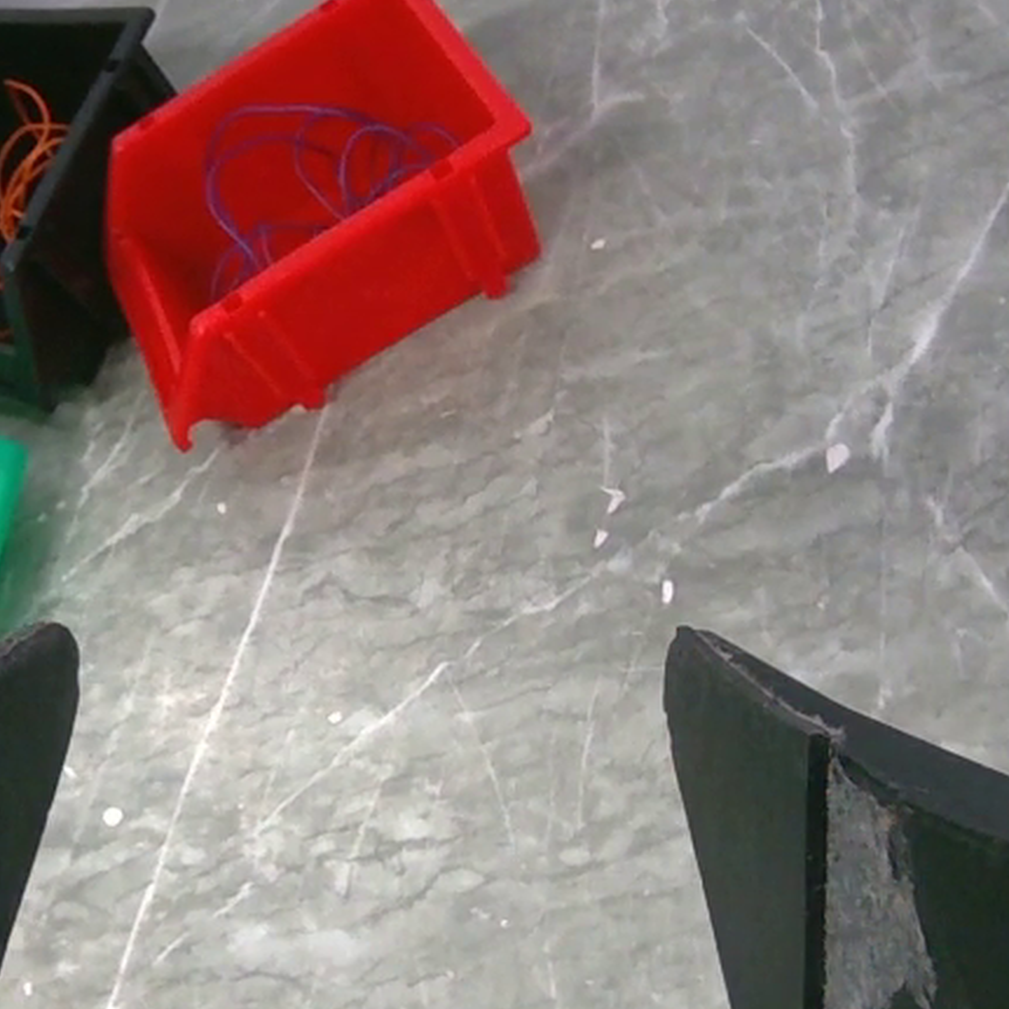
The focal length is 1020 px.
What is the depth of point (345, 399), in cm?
43.3
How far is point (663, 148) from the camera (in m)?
0.43
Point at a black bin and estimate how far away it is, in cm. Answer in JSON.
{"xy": [47, 324], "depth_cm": 44.5}
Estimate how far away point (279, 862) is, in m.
0.36
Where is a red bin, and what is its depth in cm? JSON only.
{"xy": [246, 352], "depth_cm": 38.5}
